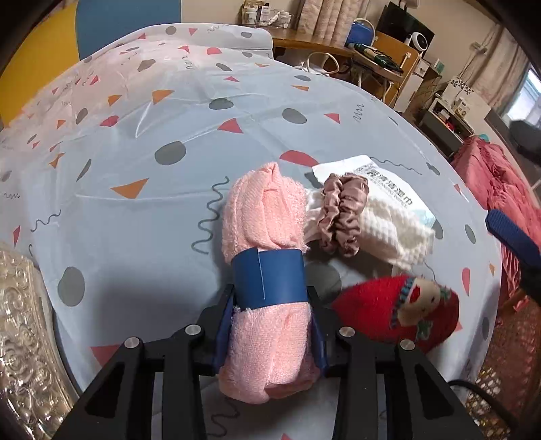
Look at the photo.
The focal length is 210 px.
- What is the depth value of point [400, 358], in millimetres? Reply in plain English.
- Relative to the camera, point [400, 358] sits at a depth of 56mm.
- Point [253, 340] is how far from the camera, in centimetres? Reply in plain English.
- In camera coordinates, point [253, 340] has a depth of 8.1cm.
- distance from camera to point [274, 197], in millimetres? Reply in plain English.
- The camera sees point [274, 197] at a depth of 111mm.
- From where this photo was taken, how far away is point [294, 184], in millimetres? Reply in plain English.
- From the viewpoint of this photo, point [294, 184] is 123mm away.
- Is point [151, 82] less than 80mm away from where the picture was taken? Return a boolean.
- false
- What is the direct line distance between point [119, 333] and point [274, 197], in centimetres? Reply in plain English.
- The distance from point [119, 333] to point [274, 197] is 13.0cm.
